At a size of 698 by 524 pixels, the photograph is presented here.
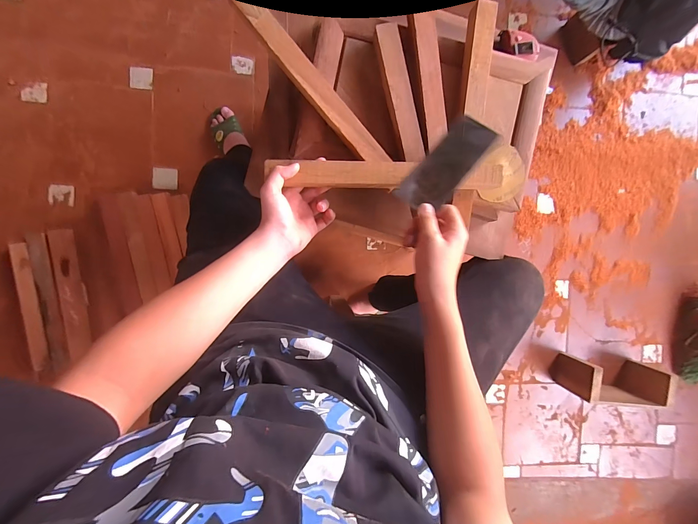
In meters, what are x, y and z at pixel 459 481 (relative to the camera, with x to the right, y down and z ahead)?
(0.115, 0.229, 0.328)

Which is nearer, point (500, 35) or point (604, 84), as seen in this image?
point (500, 35)

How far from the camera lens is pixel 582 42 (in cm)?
110.4

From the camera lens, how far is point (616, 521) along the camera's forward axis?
3.781 feet

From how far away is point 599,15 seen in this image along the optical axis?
36.94 inches

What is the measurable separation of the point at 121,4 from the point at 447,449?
4.763ft

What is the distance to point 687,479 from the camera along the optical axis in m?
1.21

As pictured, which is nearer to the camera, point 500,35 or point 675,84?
point 500,35

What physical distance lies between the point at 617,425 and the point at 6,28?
7.996 feet

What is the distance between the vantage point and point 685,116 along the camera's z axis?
1.18 meters

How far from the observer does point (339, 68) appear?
490 mm

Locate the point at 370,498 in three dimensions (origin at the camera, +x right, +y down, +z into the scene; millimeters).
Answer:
(17, 184, 245)

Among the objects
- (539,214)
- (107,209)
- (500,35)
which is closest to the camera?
(500,35)

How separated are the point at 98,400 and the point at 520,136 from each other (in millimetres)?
633

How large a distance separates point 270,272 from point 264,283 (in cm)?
1.6

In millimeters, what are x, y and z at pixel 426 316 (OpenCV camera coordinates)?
(94, 67, 385)

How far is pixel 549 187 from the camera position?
1.11 meters

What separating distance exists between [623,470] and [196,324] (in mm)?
1617

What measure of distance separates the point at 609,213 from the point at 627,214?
69 millimetres

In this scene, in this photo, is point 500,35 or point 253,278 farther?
point 500,35

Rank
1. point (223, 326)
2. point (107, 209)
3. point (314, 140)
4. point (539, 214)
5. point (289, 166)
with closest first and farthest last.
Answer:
1. point (223, 326)
2. point (289, 166)
3. point (314, 140)
4. point (107, 209)
5. point (539, 214)

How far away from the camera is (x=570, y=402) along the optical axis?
1123 mm

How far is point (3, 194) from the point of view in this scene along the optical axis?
96.9cm
